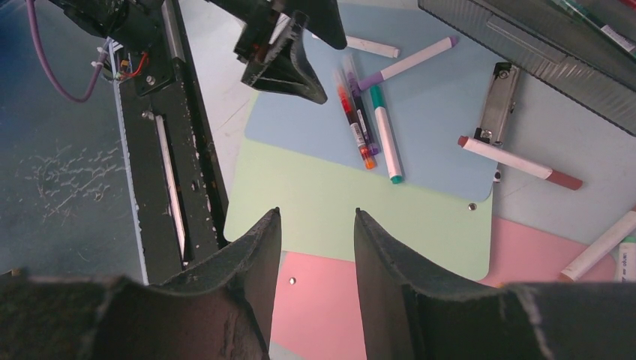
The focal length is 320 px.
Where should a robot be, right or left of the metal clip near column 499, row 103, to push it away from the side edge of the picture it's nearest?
Right
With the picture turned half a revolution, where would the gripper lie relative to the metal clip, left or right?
Right
